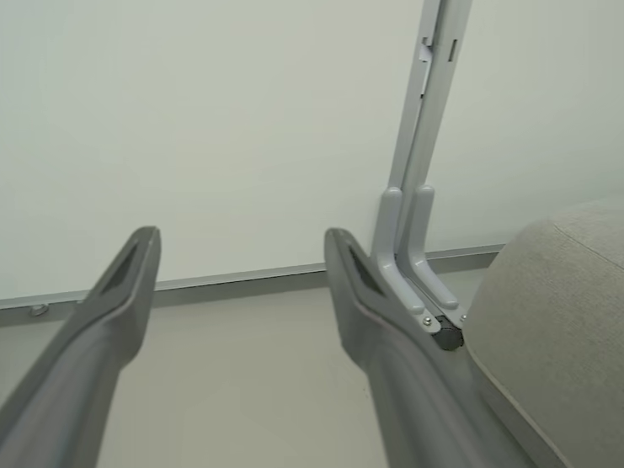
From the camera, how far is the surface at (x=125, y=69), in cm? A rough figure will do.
53
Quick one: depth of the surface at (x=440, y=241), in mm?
937
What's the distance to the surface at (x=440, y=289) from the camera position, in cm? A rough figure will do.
84
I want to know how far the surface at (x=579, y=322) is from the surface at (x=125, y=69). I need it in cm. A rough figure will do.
63
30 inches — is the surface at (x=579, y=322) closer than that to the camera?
yes
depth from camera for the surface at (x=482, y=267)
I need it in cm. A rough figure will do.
100
